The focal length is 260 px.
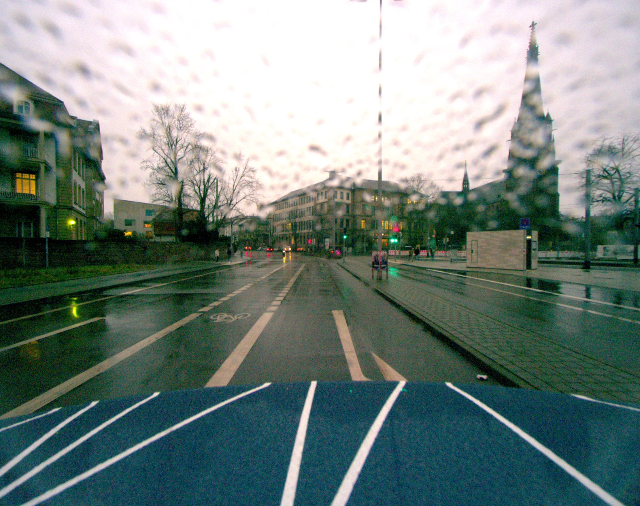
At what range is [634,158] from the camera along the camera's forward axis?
44012 millimetres

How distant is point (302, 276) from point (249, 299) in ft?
22.2

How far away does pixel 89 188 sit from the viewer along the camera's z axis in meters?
39.3

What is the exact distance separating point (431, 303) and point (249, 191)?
31578mm

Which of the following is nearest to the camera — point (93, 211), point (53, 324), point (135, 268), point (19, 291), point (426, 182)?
point (53, 324)

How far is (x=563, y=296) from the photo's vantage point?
30.6 ft

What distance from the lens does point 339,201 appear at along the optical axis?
7831cm

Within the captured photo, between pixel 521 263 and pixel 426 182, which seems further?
pixel 426 182

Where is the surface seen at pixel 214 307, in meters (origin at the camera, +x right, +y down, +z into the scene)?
(-3.15, 1.61, 7.74)

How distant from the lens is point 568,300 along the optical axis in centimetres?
882

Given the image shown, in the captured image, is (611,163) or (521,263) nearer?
(521,263)

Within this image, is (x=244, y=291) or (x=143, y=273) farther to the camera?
(x=143, y=273)

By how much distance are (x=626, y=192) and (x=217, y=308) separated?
6982 centimetres

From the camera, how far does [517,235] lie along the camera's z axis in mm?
18075

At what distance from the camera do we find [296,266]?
78.1 ft

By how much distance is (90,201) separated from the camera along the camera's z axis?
3947cm

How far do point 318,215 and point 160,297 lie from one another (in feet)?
208

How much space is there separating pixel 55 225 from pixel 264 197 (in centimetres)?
2388

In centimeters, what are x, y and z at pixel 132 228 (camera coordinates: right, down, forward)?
(-5469, -718, 7532)

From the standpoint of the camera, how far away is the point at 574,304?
26.3ft

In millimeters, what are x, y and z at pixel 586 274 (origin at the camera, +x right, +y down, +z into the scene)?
(16735, 1357, 16854)

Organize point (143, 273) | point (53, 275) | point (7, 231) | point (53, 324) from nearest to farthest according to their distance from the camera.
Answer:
1. point (53, 324)
2. point (53, 275)
3. point (143, 273)
4. point (7, 231)

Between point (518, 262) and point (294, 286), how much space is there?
15959 mm
